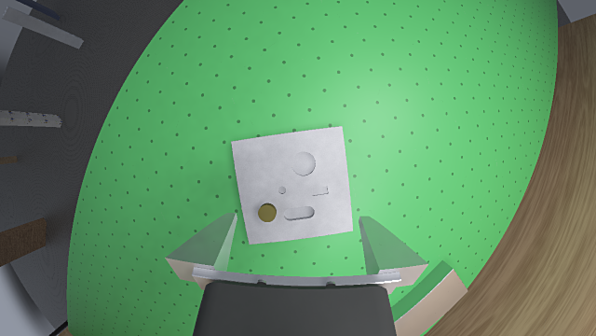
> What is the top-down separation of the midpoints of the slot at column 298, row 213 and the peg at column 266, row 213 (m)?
0.04 m
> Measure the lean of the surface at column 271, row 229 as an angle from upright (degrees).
90 deg
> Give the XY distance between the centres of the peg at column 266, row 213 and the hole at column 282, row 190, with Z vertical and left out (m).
0.03 m
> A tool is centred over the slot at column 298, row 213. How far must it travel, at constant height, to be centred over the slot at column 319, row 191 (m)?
0.04 m
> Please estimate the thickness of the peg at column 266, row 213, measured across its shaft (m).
0.02 m
